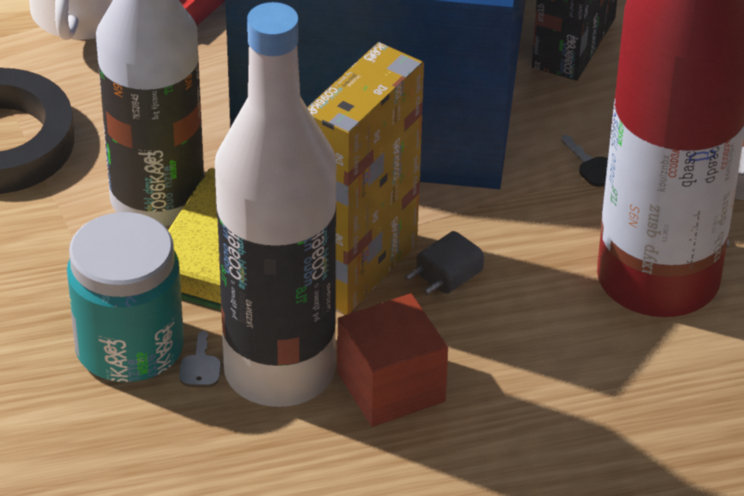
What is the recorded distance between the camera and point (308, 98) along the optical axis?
68.91 inches

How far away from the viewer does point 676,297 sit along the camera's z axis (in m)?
1.683

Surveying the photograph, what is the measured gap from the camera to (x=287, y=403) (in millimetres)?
1629

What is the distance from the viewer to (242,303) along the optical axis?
1572 millimetres

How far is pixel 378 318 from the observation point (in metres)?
1.614

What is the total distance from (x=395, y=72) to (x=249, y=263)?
0.572 feet

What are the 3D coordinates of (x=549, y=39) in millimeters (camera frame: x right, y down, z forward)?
(135, -159, 1861)

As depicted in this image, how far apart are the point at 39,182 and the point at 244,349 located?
0.269m

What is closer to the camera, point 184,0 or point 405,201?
point 405,201

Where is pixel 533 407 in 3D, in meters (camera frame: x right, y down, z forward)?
(0.108, 0.107, 1.633)

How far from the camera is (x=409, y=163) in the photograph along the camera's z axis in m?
1.675

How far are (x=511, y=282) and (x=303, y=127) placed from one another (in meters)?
0.282

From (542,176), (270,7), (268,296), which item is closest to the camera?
(270,7)

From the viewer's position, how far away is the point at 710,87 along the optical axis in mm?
1552

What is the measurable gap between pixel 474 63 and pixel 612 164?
13.4cm

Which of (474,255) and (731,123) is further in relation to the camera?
(474,255)

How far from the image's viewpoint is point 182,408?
1629mm

